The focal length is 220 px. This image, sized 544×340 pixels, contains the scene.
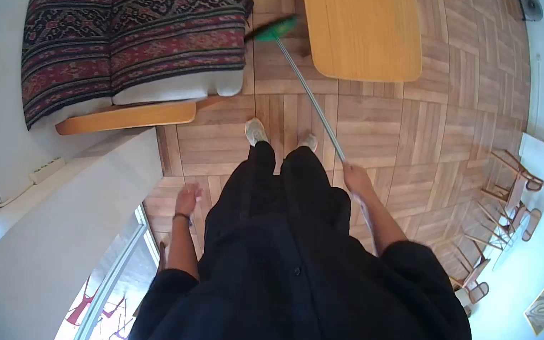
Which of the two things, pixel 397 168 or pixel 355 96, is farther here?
pixel 397 168

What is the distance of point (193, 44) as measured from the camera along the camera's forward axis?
2.354 ft

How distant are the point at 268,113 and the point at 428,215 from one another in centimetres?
185.1

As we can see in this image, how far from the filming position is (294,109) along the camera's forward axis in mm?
1275

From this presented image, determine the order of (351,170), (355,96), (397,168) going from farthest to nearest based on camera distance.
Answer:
(397,168), (355,96), (351,170)

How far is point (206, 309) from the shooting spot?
0.970 ft

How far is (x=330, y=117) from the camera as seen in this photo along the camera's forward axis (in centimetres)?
130.6

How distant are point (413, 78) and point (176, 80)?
3.528 ft

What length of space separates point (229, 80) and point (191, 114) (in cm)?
26.9

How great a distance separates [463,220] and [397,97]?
78.34 inches

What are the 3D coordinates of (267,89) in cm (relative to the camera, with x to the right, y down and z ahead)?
(-2.4, -46.6, 122.0)

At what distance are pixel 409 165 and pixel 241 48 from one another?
1483 mm

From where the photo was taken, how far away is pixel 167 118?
0.640 meters

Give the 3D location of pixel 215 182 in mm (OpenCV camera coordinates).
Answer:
(-373, 84, 1418)

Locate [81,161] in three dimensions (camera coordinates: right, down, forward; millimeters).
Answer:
(-817, -22, 679)

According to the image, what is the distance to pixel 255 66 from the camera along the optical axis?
1163 millimetres

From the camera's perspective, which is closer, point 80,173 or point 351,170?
point 351,170

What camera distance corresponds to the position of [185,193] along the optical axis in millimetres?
586

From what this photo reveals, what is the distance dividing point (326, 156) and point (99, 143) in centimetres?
122.7

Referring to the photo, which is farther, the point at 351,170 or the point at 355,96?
the point at 355,96

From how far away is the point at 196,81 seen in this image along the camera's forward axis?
0.793 metres

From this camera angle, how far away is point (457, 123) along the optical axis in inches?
53.90

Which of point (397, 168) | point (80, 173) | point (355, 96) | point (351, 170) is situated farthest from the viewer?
point (397, 168)
